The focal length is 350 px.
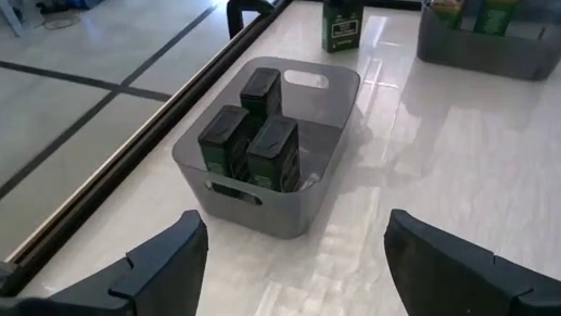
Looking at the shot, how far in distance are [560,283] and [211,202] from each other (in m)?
0.31

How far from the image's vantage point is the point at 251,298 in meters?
0.31

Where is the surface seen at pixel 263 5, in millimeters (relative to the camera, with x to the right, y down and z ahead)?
(-35, -295, 690)

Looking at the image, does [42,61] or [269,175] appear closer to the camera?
[269,175]

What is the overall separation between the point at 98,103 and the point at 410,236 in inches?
90.49

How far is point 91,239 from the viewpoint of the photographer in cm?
36.0

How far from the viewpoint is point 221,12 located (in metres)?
2.90

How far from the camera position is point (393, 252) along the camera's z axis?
100mm

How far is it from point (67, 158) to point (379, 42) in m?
1.69

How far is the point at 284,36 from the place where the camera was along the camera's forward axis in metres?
0.66

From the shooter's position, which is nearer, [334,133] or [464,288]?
[464,288]

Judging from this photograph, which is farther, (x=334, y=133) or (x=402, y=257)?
(x=334, y=133)

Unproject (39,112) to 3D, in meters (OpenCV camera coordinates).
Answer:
(-1.458, -0.276, 2.042)

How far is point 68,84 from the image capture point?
225.9 centimetres

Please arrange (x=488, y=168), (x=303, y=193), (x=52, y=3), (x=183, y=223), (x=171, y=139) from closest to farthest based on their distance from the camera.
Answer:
(x=183, y=223), (x=303, y=193), (x=488, y=168), (x=171, y=139), (x=52, y=3)

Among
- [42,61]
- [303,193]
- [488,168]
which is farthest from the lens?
[42,61]

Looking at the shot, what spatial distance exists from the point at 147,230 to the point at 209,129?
129 mm

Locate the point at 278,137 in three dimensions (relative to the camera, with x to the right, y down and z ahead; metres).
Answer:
(-0.003, -0.019, 0.326)

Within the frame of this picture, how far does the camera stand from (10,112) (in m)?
2.07

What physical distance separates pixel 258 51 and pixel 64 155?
5.120ft

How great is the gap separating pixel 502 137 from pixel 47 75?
9.072 feet

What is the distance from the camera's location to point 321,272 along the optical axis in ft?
1.05

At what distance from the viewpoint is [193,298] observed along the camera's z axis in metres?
0.09
